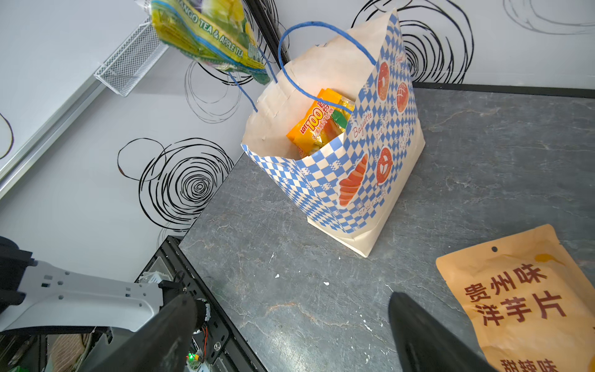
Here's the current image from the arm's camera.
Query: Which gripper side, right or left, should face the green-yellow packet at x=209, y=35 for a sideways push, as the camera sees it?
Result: left
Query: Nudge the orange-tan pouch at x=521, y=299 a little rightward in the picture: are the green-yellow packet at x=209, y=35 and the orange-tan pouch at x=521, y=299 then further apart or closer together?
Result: further apart
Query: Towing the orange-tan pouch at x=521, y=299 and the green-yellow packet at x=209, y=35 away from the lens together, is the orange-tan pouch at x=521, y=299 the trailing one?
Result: no
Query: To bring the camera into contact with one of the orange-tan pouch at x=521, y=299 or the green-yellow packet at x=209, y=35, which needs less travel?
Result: the green-yellow packet
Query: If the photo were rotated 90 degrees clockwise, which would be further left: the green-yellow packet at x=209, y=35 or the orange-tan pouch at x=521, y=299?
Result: the orange-tan pouch
